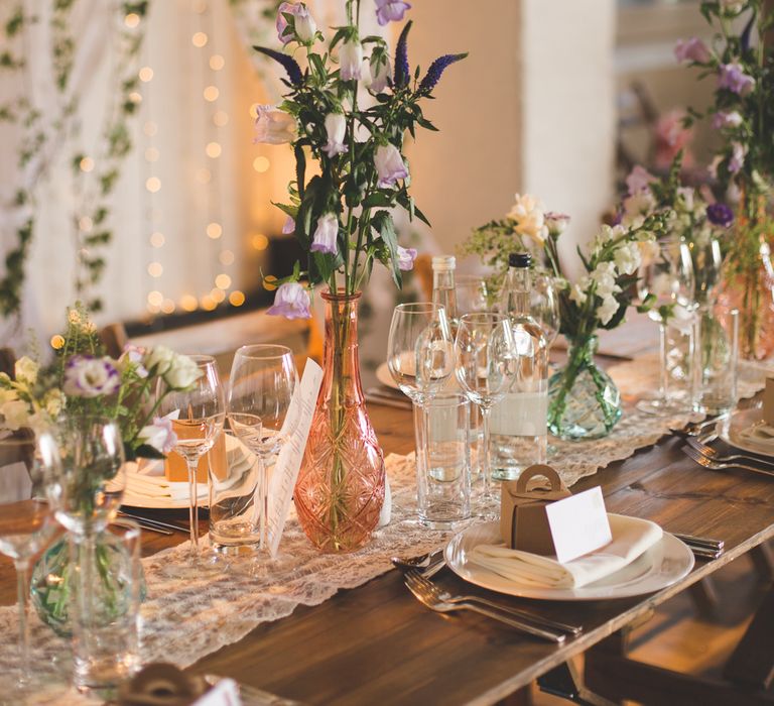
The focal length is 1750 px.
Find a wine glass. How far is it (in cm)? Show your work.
Position in the image: (195, 438)
Edge pixels: (188, 577), (201, 355)
Size in the image = √((201 − 188)² + (577 − 355)²) = 222 px
True size ≈ 21.7 cm
Distance = focal length × true size ÷ size in the image = 1750 × 21.7 ÷ 222 = 171.1 cm
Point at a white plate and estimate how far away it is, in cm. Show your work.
Position in the image: (612, 586)
Edge pixels: (446, 562), (686, 574)
Size in the image = √((686 − 446)² + (574 − 562)²) = 240 px
True size ≈ 22.8 cm
Distance = focal length × true size ÷ size in the image = 1750 × 22.8 ÷ 240 = 166.2 cm
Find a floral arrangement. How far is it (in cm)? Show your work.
Position in the image: (599, 262)
Edge pixels: (474, 230), (647, 303)
Size in the image = √((647 − 474)² + (303 − 230)²) = 188 px
True size ≈ 22.9 cm
Distance = focal length × true size ÷ size in the image = 1750 × 22.9 ÷ 188 = 213.2 cm
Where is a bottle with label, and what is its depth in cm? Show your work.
Position in the image: (525, 384)
Edge pixels: (517, 477), (525, 253)
Size in the image = √((525 − 517)² + (477 − 253)²) = 224 px
True size ≈ 25.6 cm
Distance = focal length × true size ÷ size in the image = 1750 × 25.6 ÷ 224 = 200.0 cm
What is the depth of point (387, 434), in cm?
220.4
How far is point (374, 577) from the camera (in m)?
1.696
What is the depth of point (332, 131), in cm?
164.6
